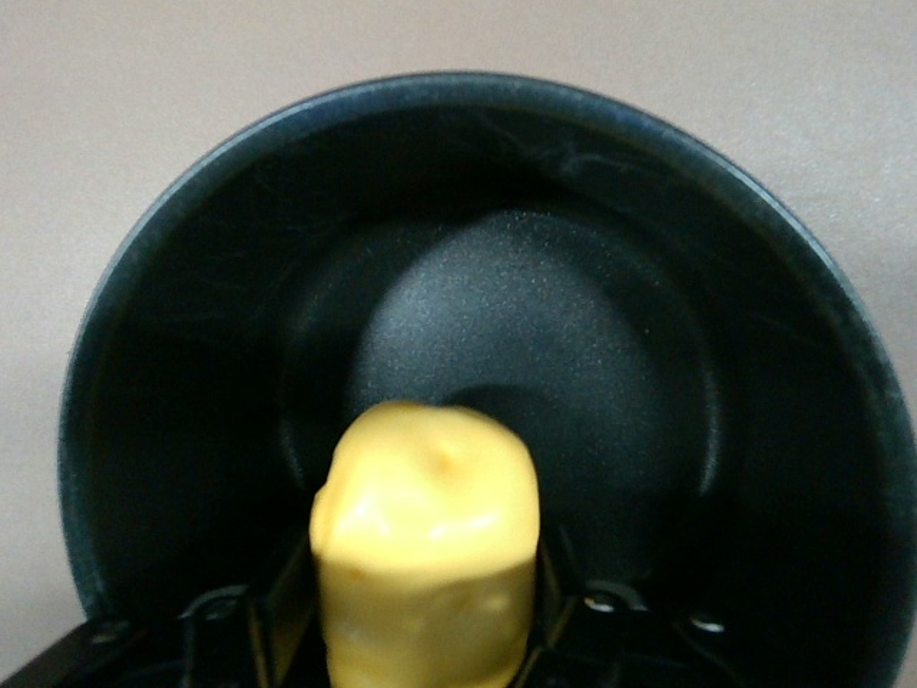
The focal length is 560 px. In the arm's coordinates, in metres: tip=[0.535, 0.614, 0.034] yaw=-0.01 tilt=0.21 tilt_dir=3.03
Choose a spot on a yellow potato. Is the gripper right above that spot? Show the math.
Yellow potato: at (426, 532)
Spot straight below the gripper: (425, 548)
Error right in the image: about 0.010 m
Error up in the image: about 0.020 m
Image right, in the arm's axes = (cos(yaw), sin(yaw)) = (cos(-0.01), sin(-0.01)) = (1.000, -0.010)
Image up, in the arm's axes = (-sin(yaw), cos(yaw)) = (0.010, 1.000)
Move = error right * image right + error up * image up = 0.010 * (1.000, -0.010) + 0.020 * (0.010, 1.000) = (0.010, 0.020) m
Goal = tip + move = (0.535, 0.614) + (0.010, 0.020) = (0.545, 0.634) m
Length of the move = sqrt(0.010^2 + 0.020^2) = 0.022 m
Lined up (within 0.02 m)? 0.022 >= 0.02, so no
